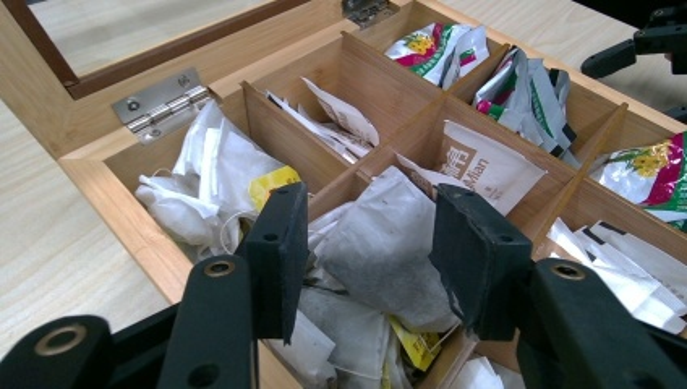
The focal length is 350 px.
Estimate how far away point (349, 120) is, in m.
0.19
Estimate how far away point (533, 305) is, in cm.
6.6
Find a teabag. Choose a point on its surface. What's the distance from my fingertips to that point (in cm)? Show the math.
Where the fingertips would meet: pixel (373, 218), depth: about 11.4 cm
Teabag: pixel (354, 324), depth: about 12.0 cm
Ahead = object depth - fingertip depth = 12.0 - 11.4 = 0.6 cm
Right of the fingertips: about -0.6 cm
Down from the fingertips: about 3.7 cm
Distance = sqrt(ahead^2 + right^2 + down^2) = sqrt(0.6^2 + (-0.6)^2 + 3.7^2) = 3.8 cm
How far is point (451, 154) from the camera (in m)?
0.17
